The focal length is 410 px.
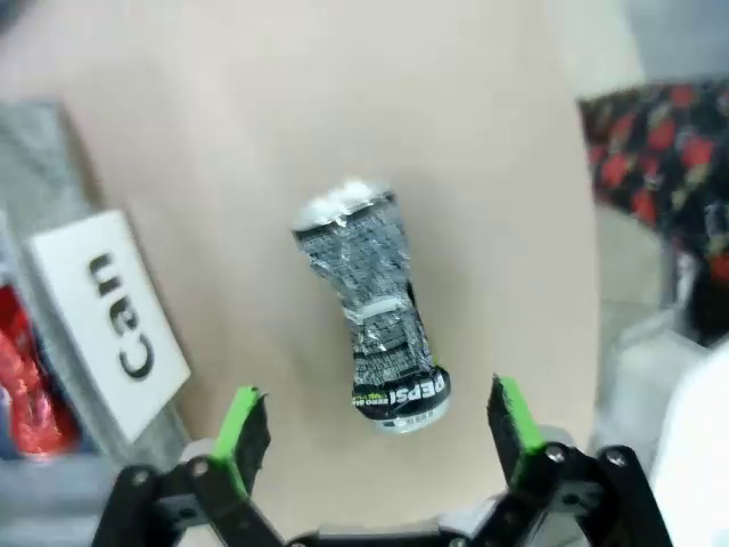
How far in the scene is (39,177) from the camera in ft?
0.484

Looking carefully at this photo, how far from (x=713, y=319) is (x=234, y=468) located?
195.6cm

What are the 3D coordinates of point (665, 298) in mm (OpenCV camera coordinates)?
(1233, 62, 1384)

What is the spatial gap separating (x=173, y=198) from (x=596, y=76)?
1.352 meters

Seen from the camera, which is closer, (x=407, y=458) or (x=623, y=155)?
(x=407, y=458)

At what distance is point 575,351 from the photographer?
29.2cm

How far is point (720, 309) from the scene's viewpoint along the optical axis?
50.50 inches

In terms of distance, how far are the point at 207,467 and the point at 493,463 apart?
277mm

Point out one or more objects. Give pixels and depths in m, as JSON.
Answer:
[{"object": "red can", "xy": [29, 388], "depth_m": 0.182}]

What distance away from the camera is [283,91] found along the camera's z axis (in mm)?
212

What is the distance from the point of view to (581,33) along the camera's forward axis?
1.024 meters

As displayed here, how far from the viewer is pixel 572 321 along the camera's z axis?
11.19 inches

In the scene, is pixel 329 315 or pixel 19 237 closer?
pixel 19 237

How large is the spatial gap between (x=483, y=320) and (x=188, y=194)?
202mm

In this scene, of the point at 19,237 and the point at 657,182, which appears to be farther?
the point at 657,182

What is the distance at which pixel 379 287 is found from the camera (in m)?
0.203

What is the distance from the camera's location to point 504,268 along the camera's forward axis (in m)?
0.262

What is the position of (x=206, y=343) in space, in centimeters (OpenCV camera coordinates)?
(-9.8, 3.7, 24.0)
